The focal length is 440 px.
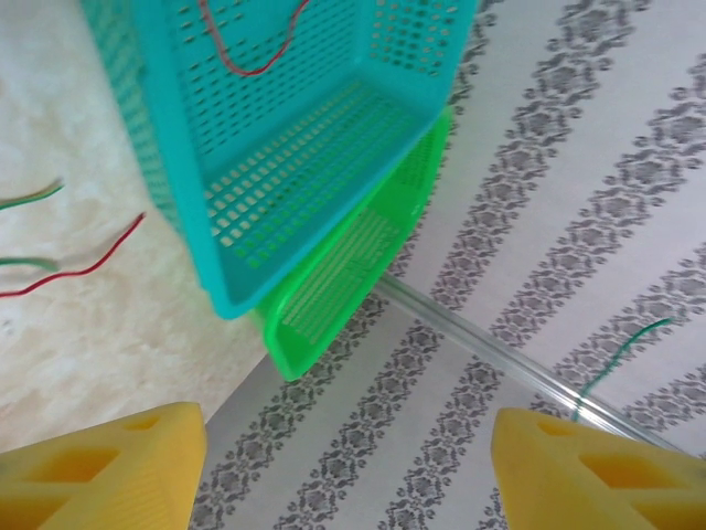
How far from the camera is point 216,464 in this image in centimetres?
71.4

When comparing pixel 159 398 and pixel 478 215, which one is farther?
pixel 478 215

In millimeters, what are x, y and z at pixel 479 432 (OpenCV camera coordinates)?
(243, 297, 785)

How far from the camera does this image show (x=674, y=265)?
557 millimetres

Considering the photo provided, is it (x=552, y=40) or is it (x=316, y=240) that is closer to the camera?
(x=316, y=240)

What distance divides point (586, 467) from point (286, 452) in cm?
74.0

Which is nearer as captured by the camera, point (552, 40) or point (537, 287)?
point (552, 40)

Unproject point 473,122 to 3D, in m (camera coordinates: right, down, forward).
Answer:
(0.173, -0.198, 0.584)

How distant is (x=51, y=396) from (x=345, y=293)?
40.9 cm

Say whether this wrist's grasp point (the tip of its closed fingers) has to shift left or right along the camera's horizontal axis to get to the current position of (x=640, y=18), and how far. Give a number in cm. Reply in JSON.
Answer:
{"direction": "right", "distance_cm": 28.2}

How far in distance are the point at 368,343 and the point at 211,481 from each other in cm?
37.0

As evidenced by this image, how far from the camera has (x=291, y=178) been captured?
38.1 cm

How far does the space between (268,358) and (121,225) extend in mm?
550

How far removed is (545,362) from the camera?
0.83 meters

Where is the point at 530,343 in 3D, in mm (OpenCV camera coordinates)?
(350, 143, 820)

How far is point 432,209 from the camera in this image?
734mm

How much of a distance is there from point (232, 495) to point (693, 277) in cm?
73.5

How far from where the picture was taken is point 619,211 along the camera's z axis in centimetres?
55.1

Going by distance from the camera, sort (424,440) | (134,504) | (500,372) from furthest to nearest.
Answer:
(500,372)
(424,440)
(134,504)

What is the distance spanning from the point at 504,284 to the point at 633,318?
0.20 m

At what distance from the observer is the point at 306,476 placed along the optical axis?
0.72 metres

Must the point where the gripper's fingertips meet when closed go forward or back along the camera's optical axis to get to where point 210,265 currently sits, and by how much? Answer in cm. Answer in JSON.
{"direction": "forward", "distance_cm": 15.6}

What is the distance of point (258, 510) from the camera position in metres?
0.68

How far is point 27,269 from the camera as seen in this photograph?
26.9 cm

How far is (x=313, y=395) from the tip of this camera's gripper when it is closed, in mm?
734

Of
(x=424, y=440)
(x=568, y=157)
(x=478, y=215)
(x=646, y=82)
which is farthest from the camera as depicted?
(x=424, y=440)

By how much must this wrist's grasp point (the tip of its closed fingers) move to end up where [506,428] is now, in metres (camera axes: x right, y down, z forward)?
(0.032, -0.002, -0.007)
